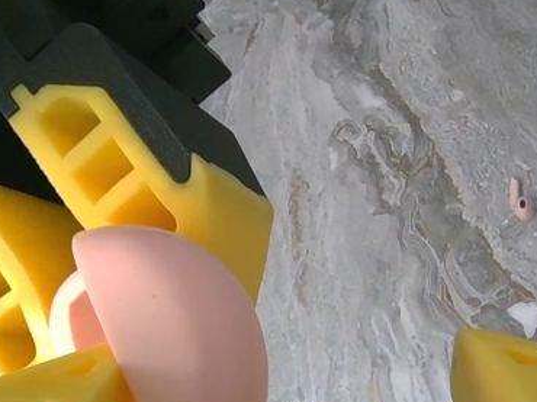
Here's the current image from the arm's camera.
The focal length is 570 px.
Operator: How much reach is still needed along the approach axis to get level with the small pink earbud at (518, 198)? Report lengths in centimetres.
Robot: Approximately 26.0 cm.
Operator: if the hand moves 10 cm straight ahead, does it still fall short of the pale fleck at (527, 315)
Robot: Yes.
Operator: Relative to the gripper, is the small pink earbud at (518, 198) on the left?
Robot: No.
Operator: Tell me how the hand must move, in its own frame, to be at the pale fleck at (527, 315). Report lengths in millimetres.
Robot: Right by 146 mm, down by 174 mm, forward by 204 mm.
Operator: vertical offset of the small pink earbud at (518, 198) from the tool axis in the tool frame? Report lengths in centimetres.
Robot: Down by 12.3 cm.
